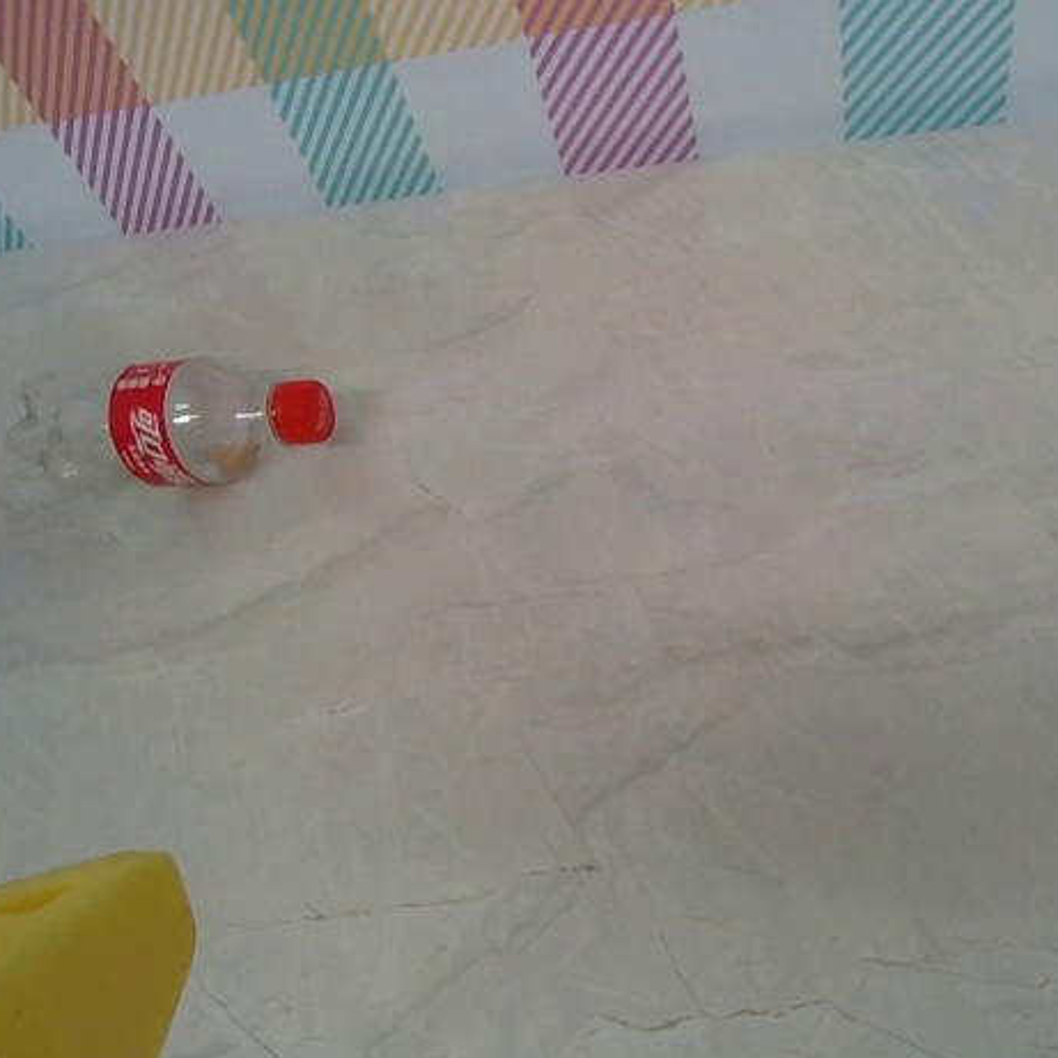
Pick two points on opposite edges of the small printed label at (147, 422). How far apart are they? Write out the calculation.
Real size ≈ 5.6 cm
Opposite edges: (138, 366), (159, 486)
Apparent size = √((159 - 138)² + (486 - 366)²) = 122 px
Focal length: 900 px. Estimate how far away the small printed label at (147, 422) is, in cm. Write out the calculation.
Depth = focal length × real size / apparent size = 900 × 5.6 / 122 = 41.3 cm
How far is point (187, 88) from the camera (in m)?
0.568
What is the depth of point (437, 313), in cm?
50.3
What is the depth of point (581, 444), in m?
0.415
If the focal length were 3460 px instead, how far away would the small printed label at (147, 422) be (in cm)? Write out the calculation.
Depth = focal length × real size / apparent size = 3460 × 5.6 / 122 = 158.8 cm
